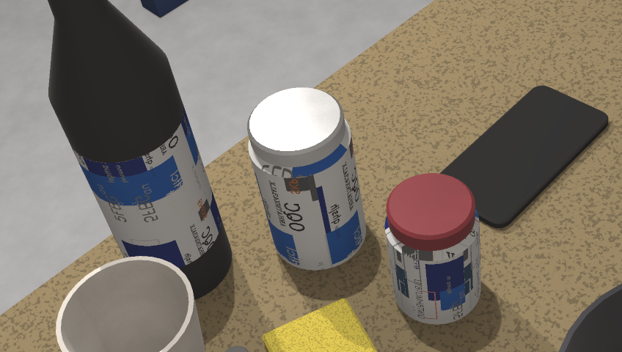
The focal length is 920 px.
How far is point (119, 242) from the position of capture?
2.096ft

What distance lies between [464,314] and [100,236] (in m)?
1.152

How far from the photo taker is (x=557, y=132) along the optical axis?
2.375ft

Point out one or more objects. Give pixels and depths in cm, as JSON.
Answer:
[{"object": "jar", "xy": [307, 177], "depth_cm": 59.8}]

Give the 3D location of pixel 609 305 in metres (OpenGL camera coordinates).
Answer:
(0.169, -0.073, -0.520)

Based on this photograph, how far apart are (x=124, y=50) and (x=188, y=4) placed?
1634 mm

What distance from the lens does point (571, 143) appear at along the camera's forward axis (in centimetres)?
71.4

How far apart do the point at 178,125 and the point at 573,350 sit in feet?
0.893

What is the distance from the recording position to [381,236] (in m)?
0.689

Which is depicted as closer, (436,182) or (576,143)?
(436,182)

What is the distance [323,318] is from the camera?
614 mm

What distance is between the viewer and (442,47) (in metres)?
0.827

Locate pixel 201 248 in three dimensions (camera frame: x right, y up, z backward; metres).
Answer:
(-0.077, -0.051, -0.645)

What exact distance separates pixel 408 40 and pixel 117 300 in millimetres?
393

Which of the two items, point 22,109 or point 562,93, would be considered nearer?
point 562,93

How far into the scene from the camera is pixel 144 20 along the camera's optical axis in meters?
2.108

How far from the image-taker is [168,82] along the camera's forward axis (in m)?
0.560
